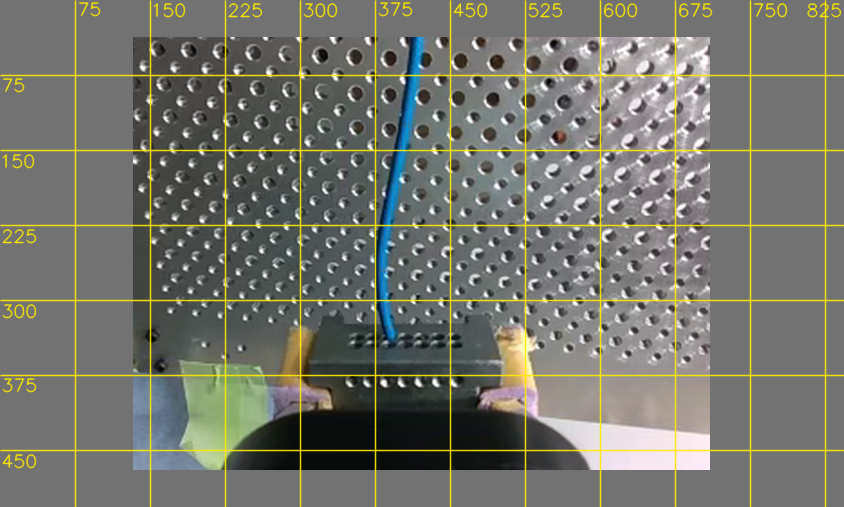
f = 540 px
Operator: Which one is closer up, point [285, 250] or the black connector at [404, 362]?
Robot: The black connector at [404, 362].
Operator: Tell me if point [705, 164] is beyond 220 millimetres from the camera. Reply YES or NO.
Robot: YES.
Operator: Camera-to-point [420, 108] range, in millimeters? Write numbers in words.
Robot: Three hundred twenty-three millimetres.
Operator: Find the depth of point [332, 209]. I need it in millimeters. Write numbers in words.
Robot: Three hundred sixty millimetres.
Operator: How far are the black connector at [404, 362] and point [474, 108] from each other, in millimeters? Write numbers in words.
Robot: Two hundred thirty millimetres.
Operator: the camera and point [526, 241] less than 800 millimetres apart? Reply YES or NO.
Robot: YES.
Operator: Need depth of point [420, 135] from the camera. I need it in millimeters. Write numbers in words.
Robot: Three hundred thirty-four millimetres.
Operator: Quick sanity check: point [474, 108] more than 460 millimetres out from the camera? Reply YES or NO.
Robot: NO.
